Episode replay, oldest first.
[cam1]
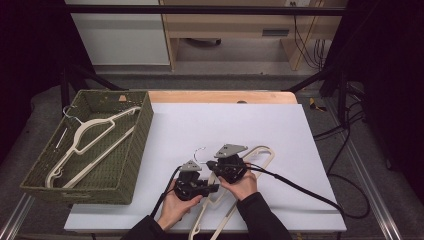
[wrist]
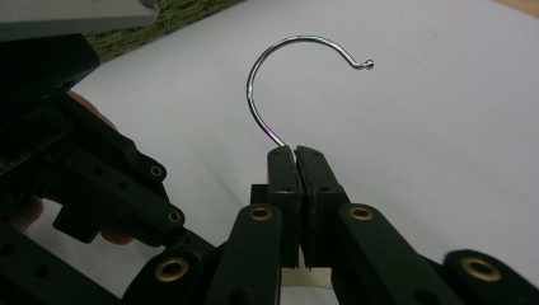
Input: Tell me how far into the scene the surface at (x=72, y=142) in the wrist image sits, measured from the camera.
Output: 4.3 inches
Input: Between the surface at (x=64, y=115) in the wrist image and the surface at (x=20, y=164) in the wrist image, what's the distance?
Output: 1.0 inches
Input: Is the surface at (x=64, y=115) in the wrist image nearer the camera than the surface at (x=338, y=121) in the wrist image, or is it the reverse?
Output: the surface at (x=64, y=115) in the wrist image
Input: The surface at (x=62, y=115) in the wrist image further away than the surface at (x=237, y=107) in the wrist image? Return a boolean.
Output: false
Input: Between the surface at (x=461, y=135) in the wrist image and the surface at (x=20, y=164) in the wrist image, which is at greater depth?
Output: the surface at (x=461, y=135) in the wrist image
